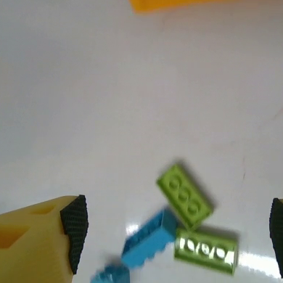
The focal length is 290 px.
wrist view, how much up or down to line the jaws with the blue brick at (x=152, y=243)?
1: 179 mm down
2: 179 mm up
1

Compute the depth of the blue brick at (x=152, y=243) in camera coordinates.
1: 288 mm
2: 515 mm
3: 920 mm
4: 1646 mm
1

What's the depth of the angled lime brick at (x=186, y=196) in this frame?
1: 303 mm
2: 106 mm
3: 180 mm
4: 511 mm
1

Sideways distance, fingertips to the blue brick at (x=152, y=243)?
1: 26 mm to the left
2: 26 mm to the right
1

